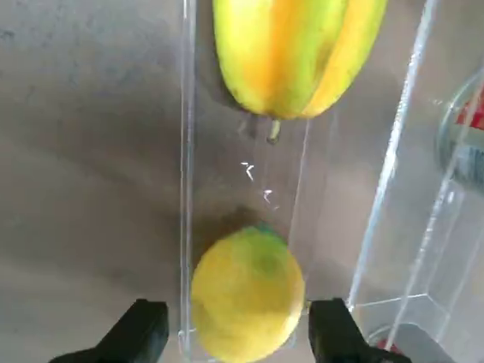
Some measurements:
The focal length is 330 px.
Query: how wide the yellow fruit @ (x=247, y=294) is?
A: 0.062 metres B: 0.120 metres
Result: A: 0.062 metres
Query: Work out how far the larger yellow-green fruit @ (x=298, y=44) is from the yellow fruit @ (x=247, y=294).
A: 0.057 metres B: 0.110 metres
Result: B: 0.110 metres
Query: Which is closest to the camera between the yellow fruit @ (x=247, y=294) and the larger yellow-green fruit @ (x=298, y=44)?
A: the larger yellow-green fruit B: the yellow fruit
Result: A: the larger yellow-green fruit
